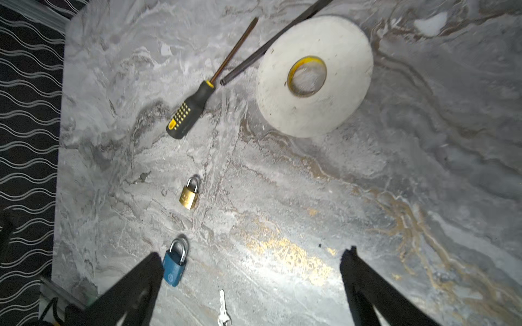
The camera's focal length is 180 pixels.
If the gripper were moved 3 inches forward, would its fingertips pass beyond the white tape roll?
no

Toward which side of the image, left or right, must the blue padlock move to be horizontally centred?
right

Pick the brass lock as your reference: is the white tape roll to the left or to the right in the frame?
right

If the gripper moves 10 inches forward, will its fingertips undershoot the blue padlock?
no

in the picture, is the brass lock down or up relative to the blue padlock?
up

On the screen, which way vertically is the white tape roll from the brass lock? Up or down?
up

